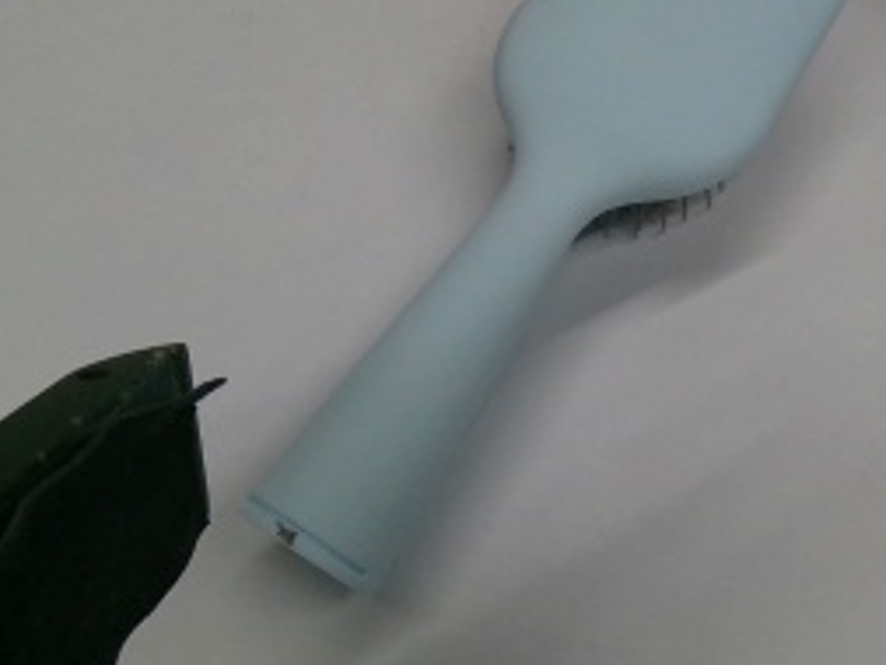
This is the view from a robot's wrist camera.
If the photo were flipped vertically, which side would the light blue hairbrush be on, right or left?
Answer:
Right.
Would someone who claims the light blue hairbrush lies right of the image centre be mistaken?
Answer:
No.
